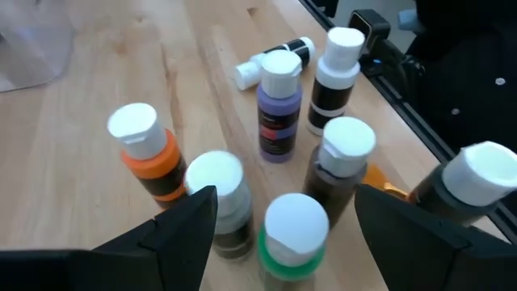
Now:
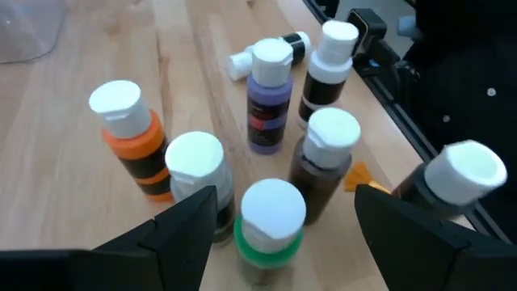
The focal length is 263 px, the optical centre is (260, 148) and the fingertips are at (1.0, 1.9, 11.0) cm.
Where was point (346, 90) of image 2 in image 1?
[353, 94]
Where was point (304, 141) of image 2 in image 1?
[319, 150]
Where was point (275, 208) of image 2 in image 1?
[298, 223]
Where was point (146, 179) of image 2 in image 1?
[164, 196]
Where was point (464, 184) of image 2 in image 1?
[485, 186]
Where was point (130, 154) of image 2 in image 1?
[148, 174]
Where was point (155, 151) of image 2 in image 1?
[172, 169]
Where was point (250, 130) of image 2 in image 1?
[261, 140]
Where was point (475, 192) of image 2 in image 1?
[496, 193]
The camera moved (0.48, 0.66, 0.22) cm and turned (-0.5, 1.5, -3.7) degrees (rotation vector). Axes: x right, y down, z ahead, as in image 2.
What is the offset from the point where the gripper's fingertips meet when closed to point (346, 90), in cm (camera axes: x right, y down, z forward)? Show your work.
Match in image 1: (353, 94)
Lens distortion: small
With the camera's turn undone = (353, 94) rotated by (0.5, -1.5, 3.7) degrees = (349, 98)
Shift in y = 98 − 90 = 8 px, too small to triangulate
Depth ≈ 30.0 cm
Right of the camera = (x − centre x) × depth ÷ focal length = (346 − 260) × 30.0 ÷ 263 = 9.8 cm
Down from the camera = (y − centre y) × depth ÷ focal length = (90 − 148) × 30.0 ÷ 263 = -6.6 cm
From the fingertips = (right, down, depth) − fingertips = (9.8, -6.6, 30.0) − (1.0, 1.9, 11.0) = (8.8, -8.5, 19.0) cm
Between the fingers? no
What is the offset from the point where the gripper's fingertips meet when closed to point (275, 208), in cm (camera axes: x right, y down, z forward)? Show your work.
Match in image 1: (298, 223)
Lens distortion: small, but there's too little parallax to triangulate reliably
Depth ≈ 10.8 cm
Right of the camera = (x − centre x) × depth ÷ focal length = (275 − 260) × 10.8 ÷ 263 = 0.6 cm
Down from the camera = (y − centre y) × depth ÷ focal length = (208 − 148) × 10.8 ÷ 263 = 2.5 cm
From the fingertips = (right, down, depth) − fingertips = (0.6, 2.5, 10.8) − (1.0, 1.9, 11.0) = (-0.4, 0.6, -0.2) cm
Between the fingers? yes
